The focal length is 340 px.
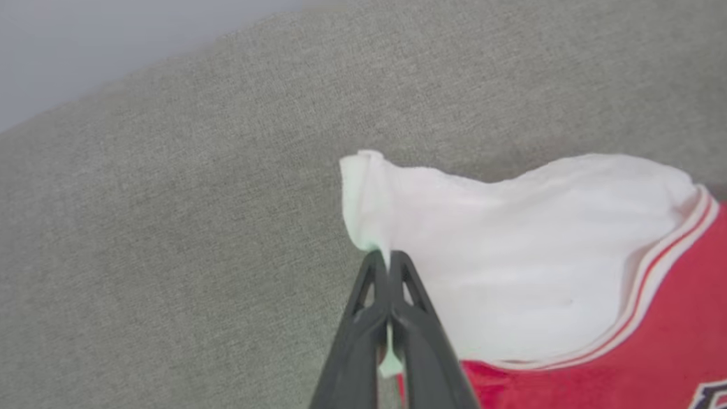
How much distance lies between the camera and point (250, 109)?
7.84 inches

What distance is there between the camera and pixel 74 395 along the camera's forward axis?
177 mm

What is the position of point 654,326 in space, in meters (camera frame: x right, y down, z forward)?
(0.154, 0.065, 0.165)

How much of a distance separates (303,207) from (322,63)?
0.087 metres

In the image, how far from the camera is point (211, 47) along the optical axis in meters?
0.212

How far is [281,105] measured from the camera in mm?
199

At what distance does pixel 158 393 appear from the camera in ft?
0.570

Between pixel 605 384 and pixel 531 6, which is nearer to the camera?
pixel 605 384

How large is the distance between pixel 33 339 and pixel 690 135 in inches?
15.39

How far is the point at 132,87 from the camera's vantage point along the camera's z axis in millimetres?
208

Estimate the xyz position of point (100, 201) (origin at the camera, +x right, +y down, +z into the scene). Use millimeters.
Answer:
(-145, -2, 194)

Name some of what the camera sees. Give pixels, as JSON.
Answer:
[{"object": "plain pale wall", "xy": [49, 29]}, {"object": "white sleeve", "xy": [531, 246]}]

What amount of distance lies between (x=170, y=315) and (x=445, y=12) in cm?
23.5

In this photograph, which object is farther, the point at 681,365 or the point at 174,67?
the point at 174,67

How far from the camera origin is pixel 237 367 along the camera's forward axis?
0.173 m

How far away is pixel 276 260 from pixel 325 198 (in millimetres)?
41

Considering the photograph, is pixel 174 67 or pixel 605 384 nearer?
pixel 605 384

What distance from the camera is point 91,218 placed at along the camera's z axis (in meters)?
0.193
